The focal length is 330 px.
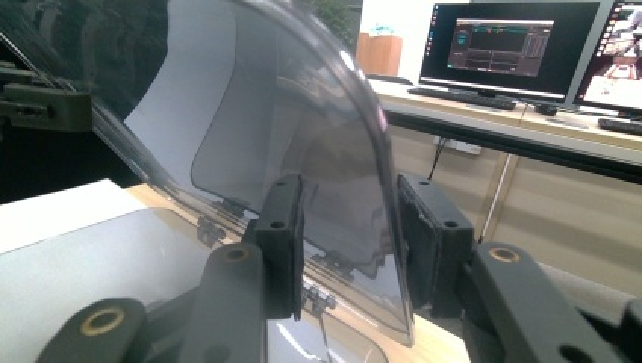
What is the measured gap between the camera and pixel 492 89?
1.418 metres

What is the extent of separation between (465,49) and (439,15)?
0.190 meters

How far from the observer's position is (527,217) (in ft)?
3.849

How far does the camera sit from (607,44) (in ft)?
3.753

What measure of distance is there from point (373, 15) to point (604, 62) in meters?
3.366

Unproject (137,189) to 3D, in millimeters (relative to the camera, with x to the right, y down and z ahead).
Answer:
(-295, 15, 528)

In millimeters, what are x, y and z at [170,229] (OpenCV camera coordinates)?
(-127, 41, 279)

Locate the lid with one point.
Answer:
[303, 114]

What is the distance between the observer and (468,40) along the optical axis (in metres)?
1.417

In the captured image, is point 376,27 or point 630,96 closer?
point 630,96

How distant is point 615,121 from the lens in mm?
1129

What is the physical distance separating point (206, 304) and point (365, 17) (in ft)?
15.133

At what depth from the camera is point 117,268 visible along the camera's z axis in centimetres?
26.7

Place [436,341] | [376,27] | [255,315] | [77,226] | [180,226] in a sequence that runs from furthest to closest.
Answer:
[376,27]
[77,226]
[436,341]
[180,226]
[255,315]

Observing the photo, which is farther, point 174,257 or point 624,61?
point 624,61

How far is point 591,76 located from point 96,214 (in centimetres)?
155.3

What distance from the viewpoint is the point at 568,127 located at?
1042mm

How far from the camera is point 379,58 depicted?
4.011m
